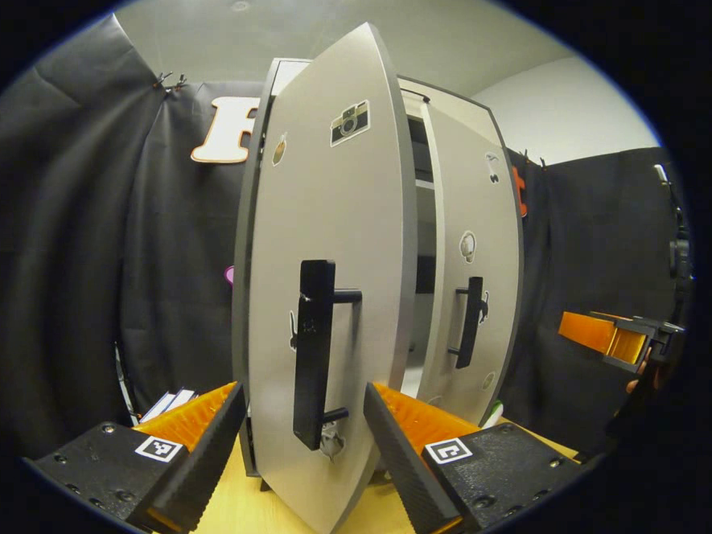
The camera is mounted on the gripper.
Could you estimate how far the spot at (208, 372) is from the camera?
51.9 cm
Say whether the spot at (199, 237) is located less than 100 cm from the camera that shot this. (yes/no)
yes
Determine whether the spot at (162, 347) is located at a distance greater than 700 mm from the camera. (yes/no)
no
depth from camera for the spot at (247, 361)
27.9 cm
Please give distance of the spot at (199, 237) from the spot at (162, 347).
32.3 cm
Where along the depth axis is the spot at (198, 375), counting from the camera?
50.6 cm
